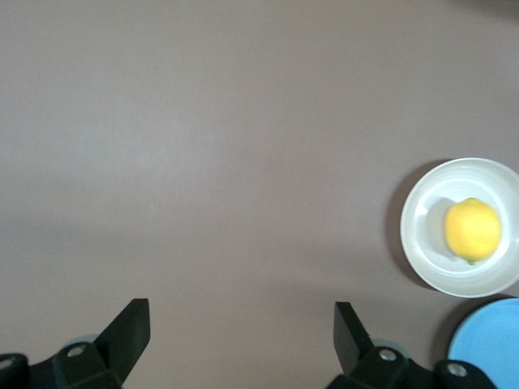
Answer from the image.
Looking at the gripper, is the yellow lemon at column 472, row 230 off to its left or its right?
Right
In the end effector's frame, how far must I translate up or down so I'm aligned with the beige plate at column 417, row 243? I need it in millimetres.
Down by 29 millimetres
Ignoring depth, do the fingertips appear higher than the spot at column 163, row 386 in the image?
Yes
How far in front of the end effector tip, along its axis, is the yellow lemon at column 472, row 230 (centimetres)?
24.1 centimetres
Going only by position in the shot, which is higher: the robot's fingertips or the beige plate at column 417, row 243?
The beige plate at column 417, row 243
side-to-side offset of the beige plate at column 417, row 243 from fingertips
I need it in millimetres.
Right by 235 millimetres
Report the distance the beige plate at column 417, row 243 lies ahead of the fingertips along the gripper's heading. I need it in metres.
0.288 metres
